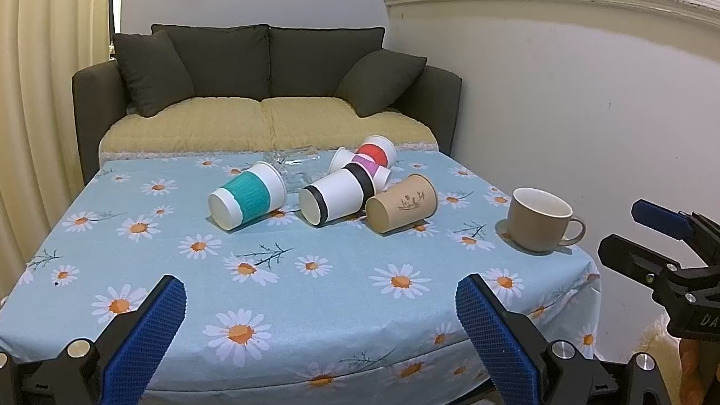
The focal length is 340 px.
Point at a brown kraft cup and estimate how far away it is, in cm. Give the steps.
Location: (401, 203)
Opposite edges: (368, 224), (434, 188)
Size in the image = sqrt((434 - 368)**2 + (224 - 188)**2) = 75 px
Actual size ~ 10.7 cm
Depth = focal length * actual size / size in the image = 340 * 10.7 / 75 = 48.5 cm
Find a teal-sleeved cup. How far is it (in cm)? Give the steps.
Location: (248, 203)
Opposite edges: (213, 218), (281, 177)
Size in the image = sqrt((281 - 213)**2 + (218 - 177)**2) = 79 px
Actual size ~ 11.0 cm
Depth = focal length * actual size / size in the image = 340 * 11.0 / 79 = 47.3 cm
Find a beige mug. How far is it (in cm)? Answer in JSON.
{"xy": [541, 219], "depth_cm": 39.3}
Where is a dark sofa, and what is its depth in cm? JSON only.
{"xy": [267, 76], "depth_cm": 147.2}
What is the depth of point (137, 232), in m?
0.411
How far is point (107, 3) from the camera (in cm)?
129.5
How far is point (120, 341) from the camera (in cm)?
6.9
